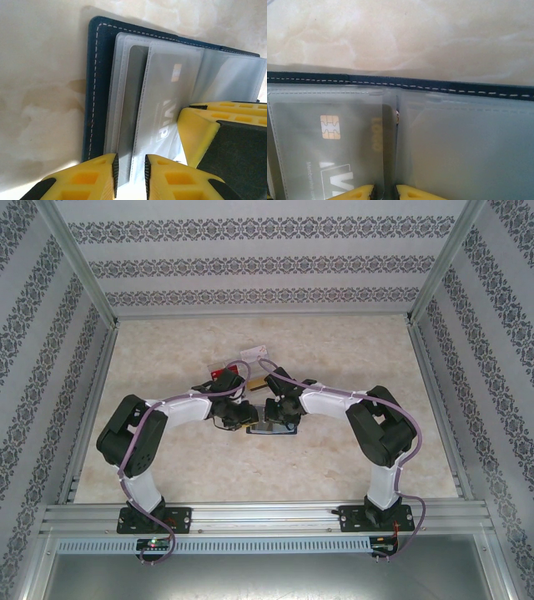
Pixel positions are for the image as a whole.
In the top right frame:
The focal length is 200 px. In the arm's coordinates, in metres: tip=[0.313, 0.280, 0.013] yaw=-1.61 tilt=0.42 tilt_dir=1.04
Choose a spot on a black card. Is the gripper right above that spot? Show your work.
Black card: at (324, 142)
Where the gripper would land: (385, 194)
Error right in the picture: about -0.026 m
Error up in the picture: about 0.026 m
Picture right, in the arm's axes = (cos(yaw), sin(yaw)) = (cos(-1.61), sin(-1.61)) = (-0.039, -0.999)
Picture up, in the arm's axes = (-sin(yaw), cos(yaw)) = (0.999, -0.039)
Move = error right * picture right + error up * picture up = -0.026 * (-0.039, -0.999) + 0.026 * (0.999, -0.039) = (0.027, 0.025) m
Goal = tip + move = (0.313, 0.280) + (0.027, 0.025) = (0.340, 0.305) m
Distance to move = sqrt(0.027^2 + 0.025^2) = 0.037 m
Lined up (within 0.02 m)? 0.037 >= 0.02, so no
